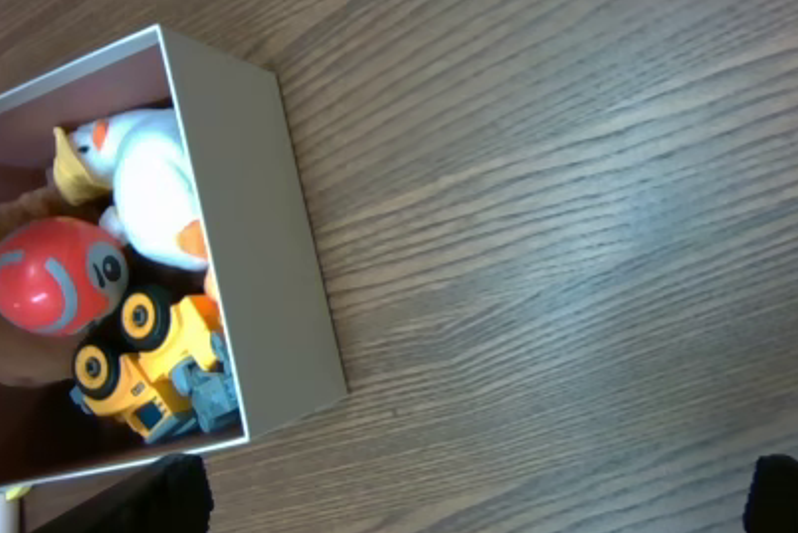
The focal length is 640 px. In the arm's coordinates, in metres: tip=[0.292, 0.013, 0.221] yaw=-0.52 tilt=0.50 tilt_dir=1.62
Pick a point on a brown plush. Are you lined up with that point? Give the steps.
Brown plush: at (26, 359)
Going straight down, the gripper lands at: (603, 322)
Error right in the picture ≈ -0.297 m
Error up in the picture ≈ -0.023 m
Picture right, in the arm's axes = (cos(yaw), sin(yaw)) = (cos(-0.52), sin(-0.52)) = (0.868, -0.497)
Picture up, in the arm's axes = (-sin(yaw), cos(yaw)) = (0.497, 0.868)
Move = error right * picture right + error up * picture up = -0.297 * (0.868, -0.497) + (-0.023) * (0.497, 0.868) = (-0.269, 0.128) m
Target = tip + move = (0.292, 0.013) + (-0.269, 0.128) = (0.023, 0.141) m
Length of the move = sqrt((-0.269)^2 + 0.128^2) = 0.298 m
Lined up (within 0.02 m)? 0.298 >= 0.02, so no
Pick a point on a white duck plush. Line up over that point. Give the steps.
White duck plush: at (127, 149)
Going straight down, the gripper lands at: (603, 322)
Error right in the picture ≈ -0.234 m
Error up in the picture ≈ 0.087 m
Picture right, in the arm's axes = (cos(yaw), sin(yaw)) = (cos(-0.52), sin(-0.52)) = (0.868, -0.497)
Picture up, in the arm's axes = (-sin(yaw), cos(yaw)) = (0.497, 0.868)
Move = error right * picture right + error up * picture up = -0.234 * (0.868, -0.497) + 0.087 * (0.497, 0.868) = (-0.160, 0.192) m
Target = tip + move = (0.292, 0.013) + (-0.160, 0.192) = (0.132, 0.205) m
Length of the move = sqrt((-0.160)^2 + 0.192^2) = 0.250 m
Lined up to begin with (within 0.02 m)? 0.250 >= 0.02, so no
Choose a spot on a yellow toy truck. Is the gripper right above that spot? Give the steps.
Yellow toy truck: at (149, 363)
Going straight down, the gripper lands at: (603, 322)
Error right in the picture ≈ -0.225 m
Error up in the picture ≈ -0.023 m
Picture right, in the arm's axes = (cos(yaw), sin(yaw)) = (cos(-0.52), sin(-0.52)) = (0.868, -0.497)
Picture up, in the arm's axes = (-sin(yaw), cos(yaw)) = (0.497, 0.868)
Move = error right * picture right + error up * picture up = -0.225 * (0.868, -0.497) + (-0.023) * (0.497, 0.868) = (-0.207, 0.092) m
Target = tip + move = (0.292, 0.013) + (-0.207, 0.092) = (0.085, 0.105) m
Length of the move = sqrt((-0.207)^2 + 0.092^2) = 0.227 m
Lined up (within 0.02 m)? 0.227 >= 0.02, so no
